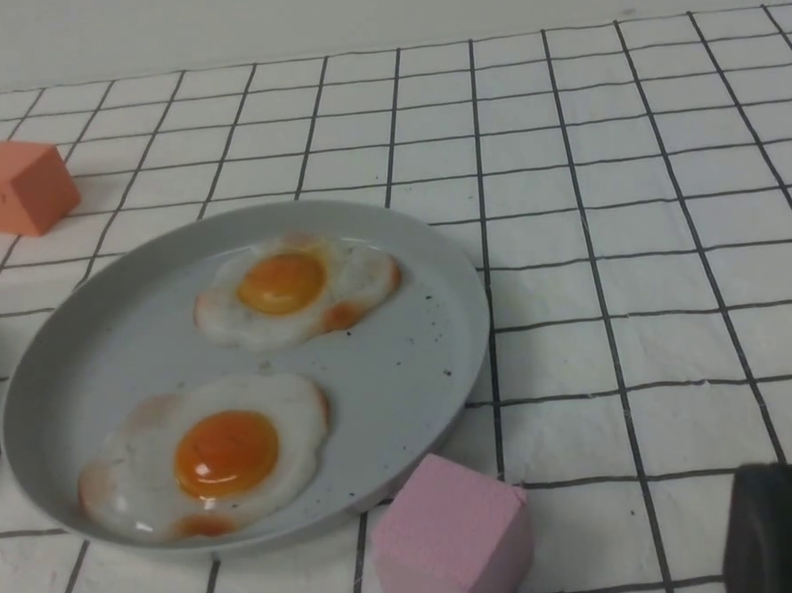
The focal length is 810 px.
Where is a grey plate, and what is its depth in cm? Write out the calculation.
Position in the image: (418, 351)
Opposite edges: (2, 432), (488, 328)
Apparent span = sqrt((488 - 2)^2 + (432 - 328)^2) = 497 px
Physical span ≈ 18.2 cm
Depth = focal length * physical span / apparent span = 810 * 18.2 / 497 = 29.7 cm
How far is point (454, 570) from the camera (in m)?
0.216
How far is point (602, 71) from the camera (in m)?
0.482
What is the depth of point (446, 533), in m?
0.224
